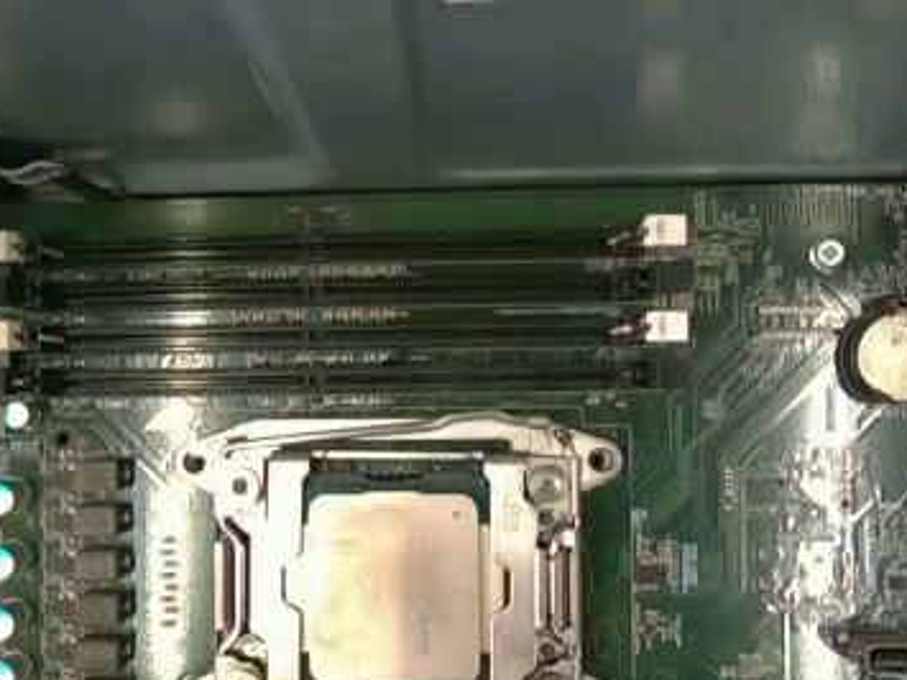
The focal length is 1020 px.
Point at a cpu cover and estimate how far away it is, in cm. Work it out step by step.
Position in the image: (243, 596)
Opposite edges: (221, 582), (581, 582)
Size in the image = 581 - 221 = 360 px
True size ≈ 8.1 cm
Distance = focal length * true size / size in the image = 1020 * 8.1 / 360 = 22.9 cm
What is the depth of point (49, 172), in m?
0.23
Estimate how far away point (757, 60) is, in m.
0.16
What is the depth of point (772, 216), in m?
0.23
